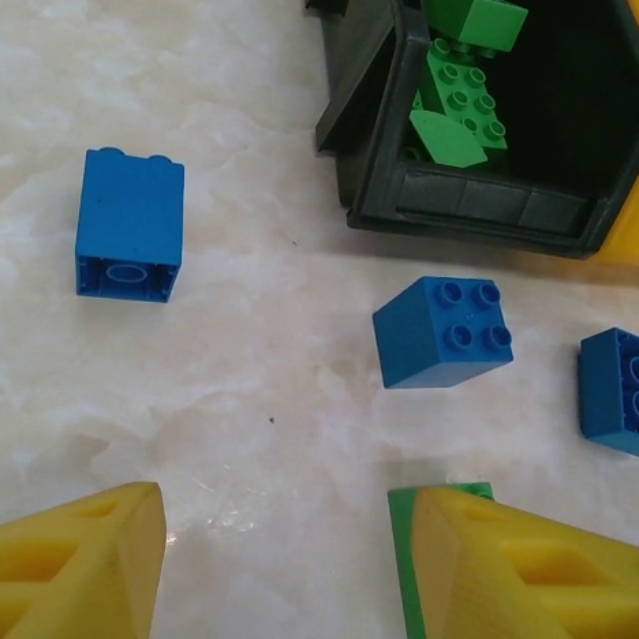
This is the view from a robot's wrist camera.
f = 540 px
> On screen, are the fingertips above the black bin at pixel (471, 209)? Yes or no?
no
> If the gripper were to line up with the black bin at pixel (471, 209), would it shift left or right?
right
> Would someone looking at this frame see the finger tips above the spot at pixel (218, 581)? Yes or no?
yes
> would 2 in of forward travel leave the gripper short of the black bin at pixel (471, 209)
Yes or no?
yes
